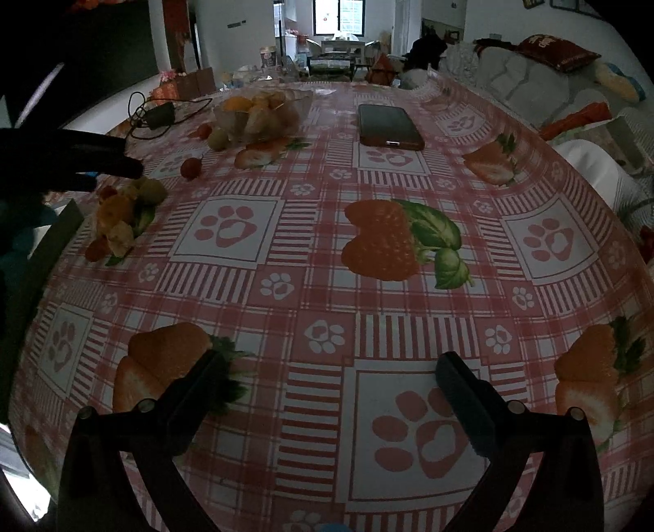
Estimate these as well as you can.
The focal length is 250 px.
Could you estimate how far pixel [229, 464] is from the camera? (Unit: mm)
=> roughly 83 mm
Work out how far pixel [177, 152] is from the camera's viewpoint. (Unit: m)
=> roughly 0.268 m
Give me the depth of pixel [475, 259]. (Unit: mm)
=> roughly 149 mm
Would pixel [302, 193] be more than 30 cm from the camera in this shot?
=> no
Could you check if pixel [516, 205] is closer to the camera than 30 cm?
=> yes
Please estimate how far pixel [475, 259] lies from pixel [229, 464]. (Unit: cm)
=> roughly 18.3 cm
